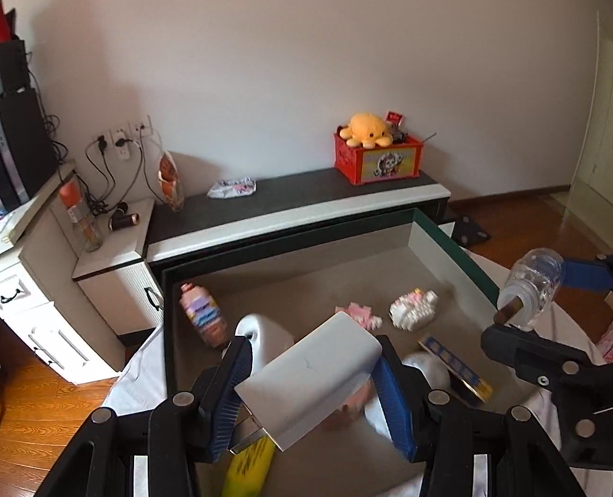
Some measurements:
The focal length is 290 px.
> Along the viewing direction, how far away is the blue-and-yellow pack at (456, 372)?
About 19.6 centimeters from the camera.
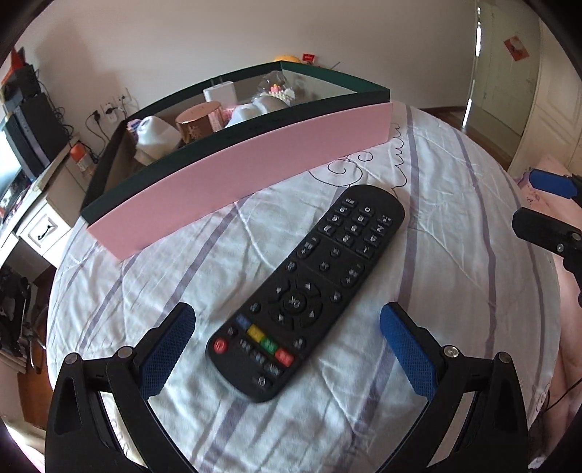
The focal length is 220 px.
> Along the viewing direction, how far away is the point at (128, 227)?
About 13.8 centimeters from the camera.
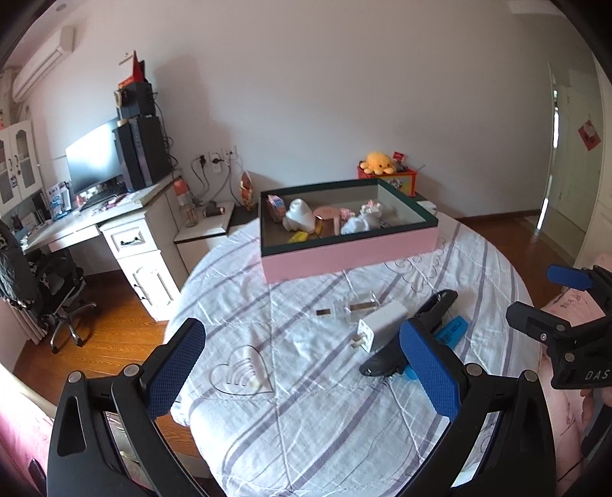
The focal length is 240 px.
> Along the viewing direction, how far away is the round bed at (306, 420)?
About 16.8 centimeters from the camera.
